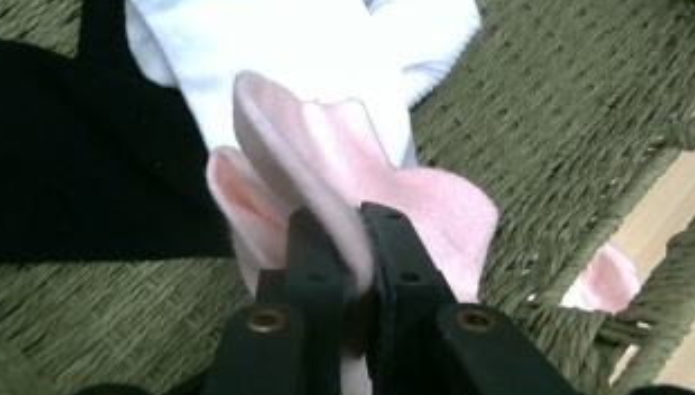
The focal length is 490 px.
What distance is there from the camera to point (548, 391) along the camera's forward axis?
2.36 inches

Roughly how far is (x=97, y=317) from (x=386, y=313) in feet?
0.47

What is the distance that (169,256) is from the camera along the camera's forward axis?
0.19m

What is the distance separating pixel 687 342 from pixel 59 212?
326 mm

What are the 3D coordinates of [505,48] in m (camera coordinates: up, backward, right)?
(0.076, -0.258, 0.079)

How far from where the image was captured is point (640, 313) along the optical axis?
137 millimetres

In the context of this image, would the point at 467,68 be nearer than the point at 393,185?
No

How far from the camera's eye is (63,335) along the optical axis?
0.17 meters

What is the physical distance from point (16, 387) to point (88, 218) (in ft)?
0.20

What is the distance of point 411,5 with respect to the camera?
221 millimetres

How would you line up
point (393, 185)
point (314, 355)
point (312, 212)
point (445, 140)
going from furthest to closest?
1. point (445, 140)
2. point (393, 185)
3. point (312, 212)
4. point (314, 355)

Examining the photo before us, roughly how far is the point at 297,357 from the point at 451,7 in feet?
0.69

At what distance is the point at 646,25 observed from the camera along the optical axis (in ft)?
0.96

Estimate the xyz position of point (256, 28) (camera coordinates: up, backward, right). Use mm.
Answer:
(64, -184, -35)

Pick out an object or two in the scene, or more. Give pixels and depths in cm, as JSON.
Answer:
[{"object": "pink sock", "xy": [350, 167], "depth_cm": 14.2}, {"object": "black sock", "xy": [14, 158], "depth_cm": 16.4}, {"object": "white socks", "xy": [294, 23], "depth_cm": 18.8}]

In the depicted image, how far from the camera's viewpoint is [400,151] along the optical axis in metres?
0.20

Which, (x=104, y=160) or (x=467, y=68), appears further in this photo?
(x=467, y=68)

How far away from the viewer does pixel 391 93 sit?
0.20m
